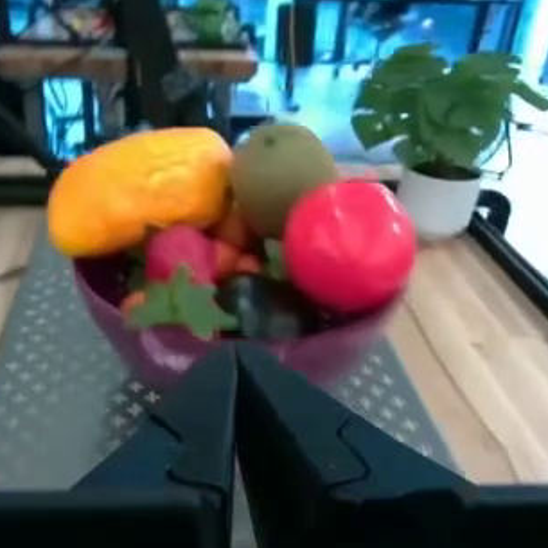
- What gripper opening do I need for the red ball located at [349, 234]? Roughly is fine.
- 0.05 meters
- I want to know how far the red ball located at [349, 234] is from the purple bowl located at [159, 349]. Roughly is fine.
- 0.09 meters
